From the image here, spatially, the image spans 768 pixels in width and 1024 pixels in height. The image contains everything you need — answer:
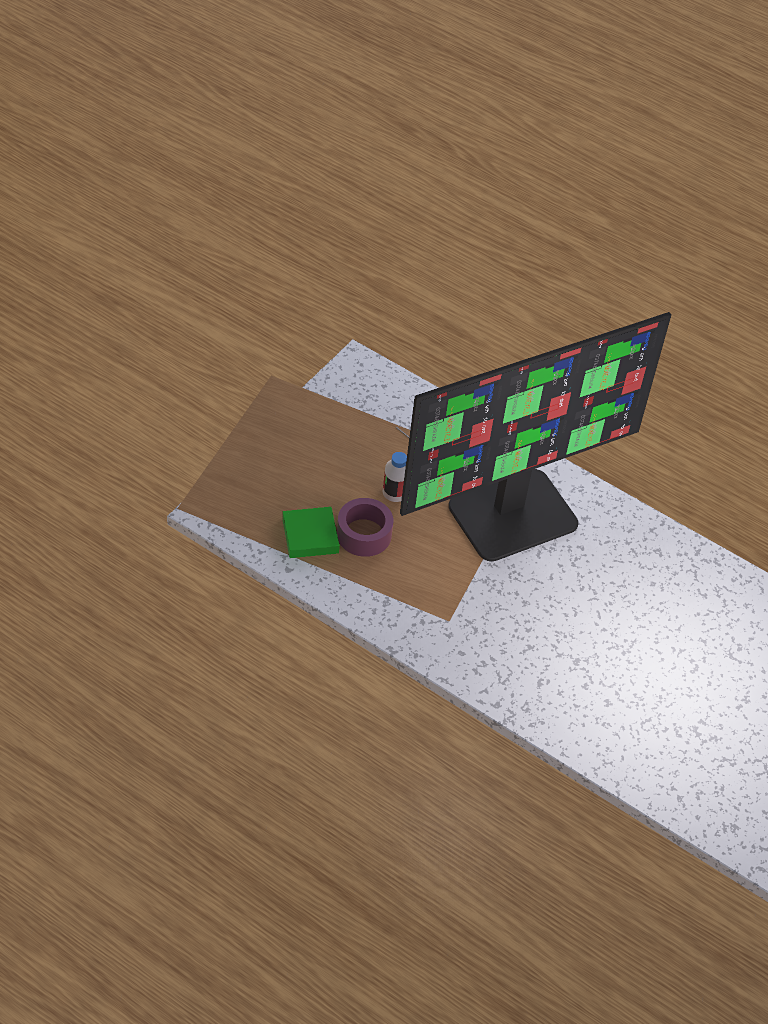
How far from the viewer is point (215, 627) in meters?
4.36

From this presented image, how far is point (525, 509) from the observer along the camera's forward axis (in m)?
3.46

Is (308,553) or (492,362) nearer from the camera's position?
(308,553)

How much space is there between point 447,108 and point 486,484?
2.70m

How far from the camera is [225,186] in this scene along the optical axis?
17.679 ft

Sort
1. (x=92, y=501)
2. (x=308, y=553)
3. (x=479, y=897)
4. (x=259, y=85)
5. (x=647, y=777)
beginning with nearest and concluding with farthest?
(x=647, y=777), (x=308, y=553), (x=479, y=897), (x=92, y=501), (x=259, y=85)

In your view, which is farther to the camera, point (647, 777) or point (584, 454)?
point (584, 454)

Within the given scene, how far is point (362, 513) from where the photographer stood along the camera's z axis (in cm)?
340.9

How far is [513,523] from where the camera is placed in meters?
3.43

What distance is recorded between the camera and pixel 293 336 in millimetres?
5010

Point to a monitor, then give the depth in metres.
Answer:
(526,435), 3.257 metres

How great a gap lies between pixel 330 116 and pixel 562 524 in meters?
2.60

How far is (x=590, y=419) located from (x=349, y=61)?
287.0cm

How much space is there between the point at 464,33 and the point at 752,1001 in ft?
11.37

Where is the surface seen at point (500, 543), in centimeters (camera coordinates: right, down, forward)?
(22.5, 6.1, 339.9)

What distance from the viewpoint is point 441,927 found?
12.801 ft

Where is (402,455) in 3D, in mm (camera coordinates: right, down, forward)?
(36, -109, 3396)

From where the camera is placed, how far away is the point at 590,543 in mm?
3428
